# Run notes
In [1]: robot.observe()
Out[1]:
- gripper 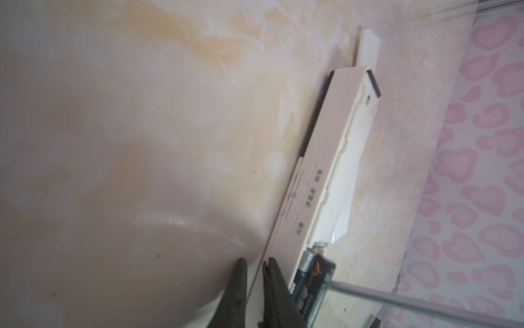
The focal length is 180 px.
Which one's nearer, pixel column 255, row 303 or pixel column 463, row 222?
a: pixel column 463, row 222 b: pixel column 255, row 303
b
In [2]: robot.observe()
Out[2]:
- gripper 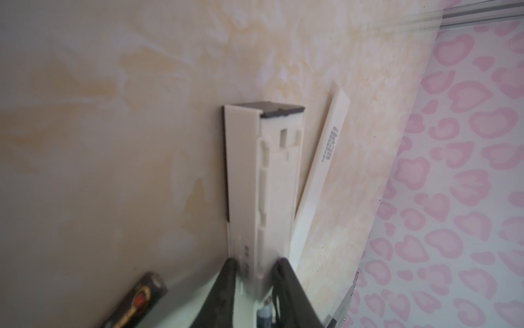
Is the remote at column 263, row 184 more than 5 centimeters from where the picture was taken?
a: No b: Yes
b
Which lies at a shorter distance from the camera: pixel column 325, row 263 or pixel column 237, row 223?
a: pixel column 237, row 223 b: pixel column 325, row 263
a
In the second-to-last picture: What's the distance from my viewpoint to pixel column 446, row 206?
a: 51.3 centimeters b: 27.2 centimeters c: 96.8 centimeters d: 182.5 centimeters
a
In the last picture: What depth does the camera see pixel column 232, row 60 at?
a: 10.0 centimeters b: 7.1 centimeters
b
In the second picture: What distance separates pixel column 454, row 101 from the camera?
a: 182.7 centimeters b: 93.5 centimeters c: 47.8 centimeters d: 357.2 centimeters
c
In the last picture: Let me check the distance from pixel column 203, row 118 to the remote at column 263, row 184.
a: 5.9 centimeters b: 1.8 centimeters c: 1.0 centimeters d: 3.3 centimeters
d
